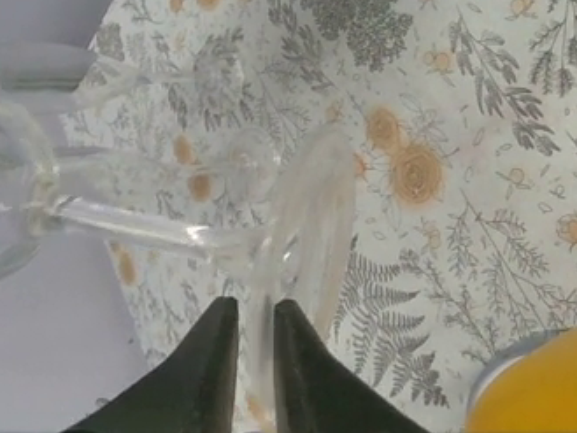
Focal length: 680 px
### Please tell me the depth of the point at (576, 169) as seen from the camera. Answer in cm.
Approx. 38.9 centimetres

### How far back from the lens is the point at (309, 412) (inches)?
Approx. 3.4 inches

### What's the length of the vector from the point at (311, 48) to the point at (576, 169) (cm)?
Approx. 22.9 centimetres

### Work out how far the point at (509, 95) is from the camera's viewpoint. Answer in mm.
Approx. 413 millimetres

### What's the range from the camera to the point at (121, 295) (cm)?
Approx. 84.4 centimetres

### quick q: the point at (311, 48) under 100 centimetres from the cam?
Yep

